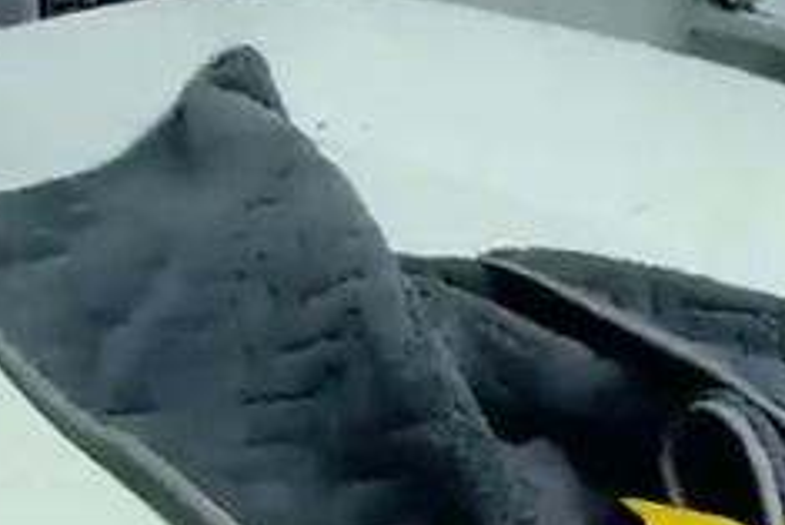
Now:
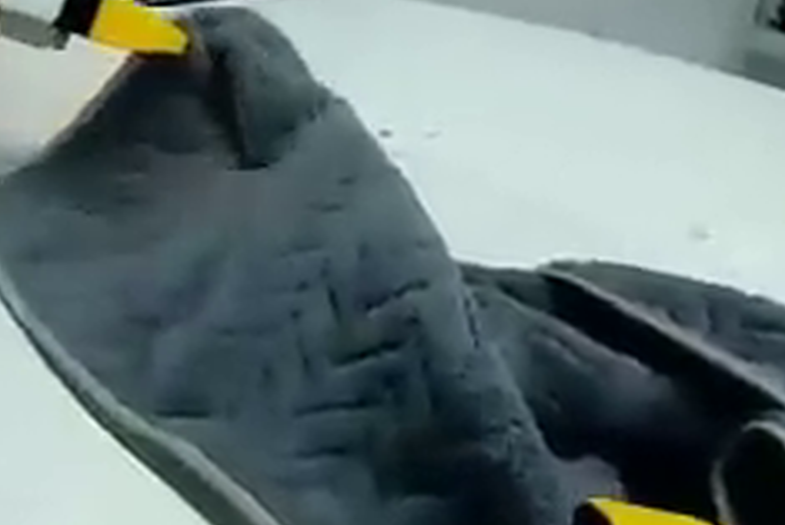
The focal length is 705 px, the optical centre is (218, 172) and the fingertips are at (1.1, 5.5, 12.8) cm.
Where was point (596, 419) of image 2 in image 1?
[539, 402]
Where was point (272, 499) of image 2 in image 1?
[220, 491]
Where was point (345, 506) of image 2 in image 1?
[293, 494]
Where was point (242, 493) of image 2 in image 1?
[190, 486]
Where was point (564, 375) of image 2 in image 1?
[507, 360]
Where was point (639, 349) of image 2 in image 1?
[582, 332]
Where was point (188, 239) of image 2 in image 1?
[133, 238]
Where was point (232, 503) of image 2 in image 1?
[180, 497]
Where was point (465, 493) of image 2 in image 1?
[408, 477]
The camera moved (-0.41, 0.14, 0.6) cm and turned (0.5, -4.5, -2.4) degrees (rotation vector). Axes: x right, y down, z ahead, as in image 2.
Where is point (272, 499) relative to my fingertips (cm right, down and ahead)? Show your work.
Same point in image 1: (220, 491)
Lens distortion: too large to triangulate
Depth by eye ≈ 18.6 cm
Right of the camera ≈ 1.6 cm
Down from the camera ≈ 9.4 cm
From the fingertips = (right, down, depth) - fingertips = (1.6, 9.4, 18.6) - (1.1, 5.5, 12.8) = (0.5, 3.9, 5.8) cm
Would closing now pinch that exact spot? no
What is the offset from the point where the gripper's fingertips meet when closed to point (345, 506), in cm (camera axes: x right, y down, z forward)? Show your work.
Same point in image 1: (293, 494)
Lens distortion: too large to triangulate
Depth by eye ≈ 18.0 cm
Right of the camera ≈ 3.6 cm
Down from the camera ≈ 9.4 cm
From the fingertips = (right, down, depth) - fingertips = (3.6, 9.4, 18.0) - (1.1, 5.5, 12.8) = (2.5, 3.9, 5.2) cm
Would closing now pinch that exact spot? no
